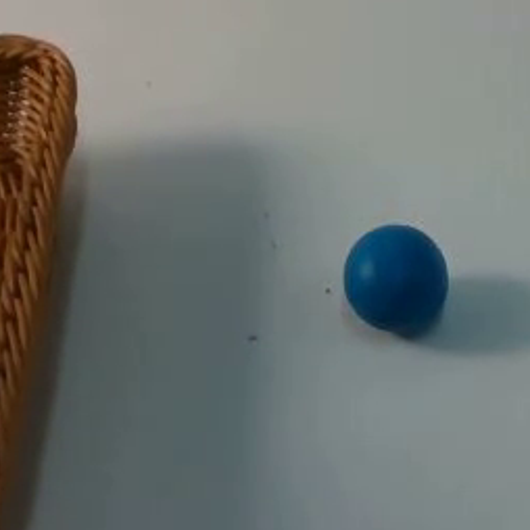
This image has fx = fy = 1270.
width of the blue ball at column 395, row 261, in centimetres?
I'd put it at 4.0 centimetres.

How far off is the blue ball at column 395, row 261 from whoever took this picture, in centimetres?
Depth: 49.0 centimetres.

